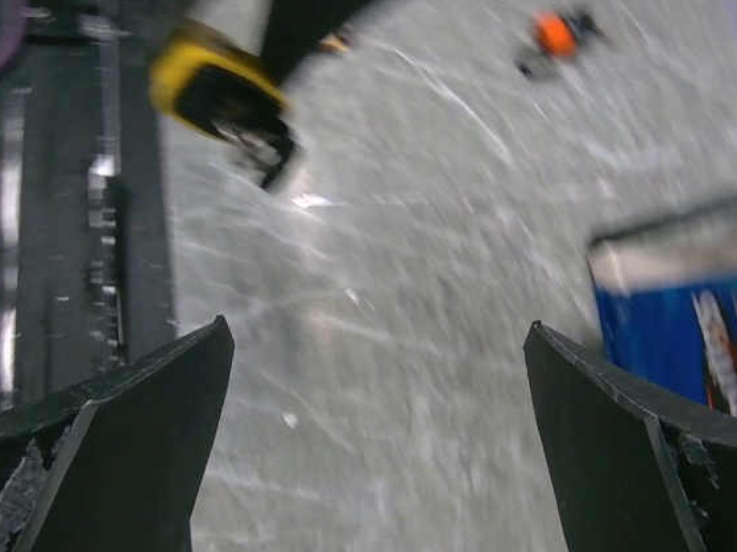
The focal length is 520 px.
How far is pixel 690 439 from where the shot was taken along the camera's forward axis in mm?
68

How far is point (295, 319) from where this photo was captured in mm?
403

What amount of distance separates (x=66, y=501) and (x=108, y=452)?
0.012 metres

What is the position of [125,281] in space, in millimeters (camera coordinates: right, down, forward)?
(-178, 4, 388)

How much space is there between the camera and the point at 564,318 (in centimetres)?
45.8

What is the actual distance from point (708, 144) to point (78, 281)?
2.128 feet

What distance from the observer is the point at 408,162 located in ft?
1.546

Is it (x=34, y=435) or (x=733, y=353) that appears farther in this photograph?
(x=733, y=353)

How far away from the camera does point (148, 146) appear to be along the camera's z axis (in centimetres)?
42.4

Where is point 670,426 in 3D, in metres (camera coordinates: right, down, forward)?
(0.045, 0.023, 0.075)

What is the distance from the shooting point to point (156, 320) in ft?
1.260

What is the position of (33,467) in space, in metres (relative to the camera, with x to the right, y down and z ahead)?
(-0.046, 0.026, 0.072)

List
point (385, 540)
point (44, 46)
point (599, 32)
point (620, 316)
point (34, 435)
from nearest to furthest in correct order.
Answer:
point (34, 435) → point (385, 540) → point (620, 316) → point (44, 46) → point (599, 32)

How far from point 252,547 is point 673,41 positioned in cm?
70.7

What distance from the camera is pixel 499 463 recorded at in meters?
0.404

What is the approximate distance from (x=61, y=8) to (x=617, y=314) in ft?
1.682

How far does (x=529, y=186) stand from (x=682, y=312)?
177 millimetres

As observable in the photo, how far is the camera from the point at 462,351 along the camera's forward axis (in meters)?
0.426

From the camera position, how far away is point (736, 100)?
60.8 centimetres

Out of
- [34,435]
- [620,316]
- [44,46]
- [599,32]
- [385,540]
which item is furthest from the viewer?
[599,32]

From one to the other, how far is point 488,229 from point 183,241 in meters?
0.259

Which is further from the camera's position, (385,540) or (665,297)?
(665,297)

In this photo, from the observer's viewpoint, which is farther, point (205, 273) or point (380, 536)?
point (205, 273)
